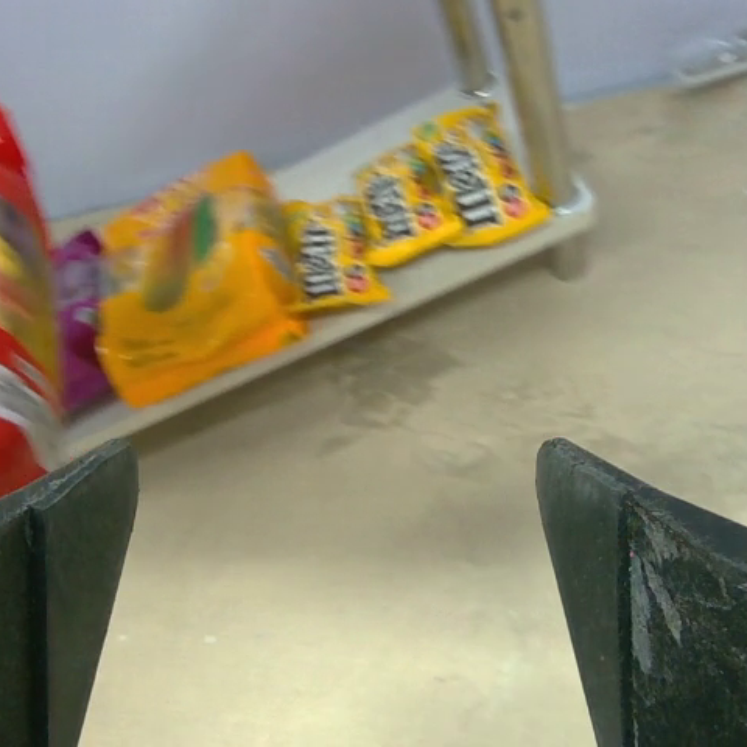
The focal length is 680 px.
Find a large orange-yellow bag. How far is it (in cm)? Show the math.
Pixel: (196, 315)
Opposite edges: (99, 320), (285, 239)
Apparent size = sqrt((285 - 99)^2 + (320 - 239)^2) = 203 px
Real size ≈ 13.6 cm
Distance = focal length * real size / apparent size = 680 * 13.6 / 203 = 45.6 cm
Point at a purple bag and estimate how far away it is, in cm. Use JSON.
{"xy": [86, 388], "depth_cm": 46.4}
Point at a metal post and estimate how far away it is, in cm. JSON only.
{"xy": [466, 69], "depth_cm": 51.7}
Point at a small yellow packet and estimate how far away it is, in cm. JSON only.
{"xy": [498, 209], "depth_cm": 42.6}
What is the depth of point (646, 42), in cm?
55.2
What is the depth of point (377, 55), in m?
0.619
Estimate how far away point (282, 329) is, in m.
0.424
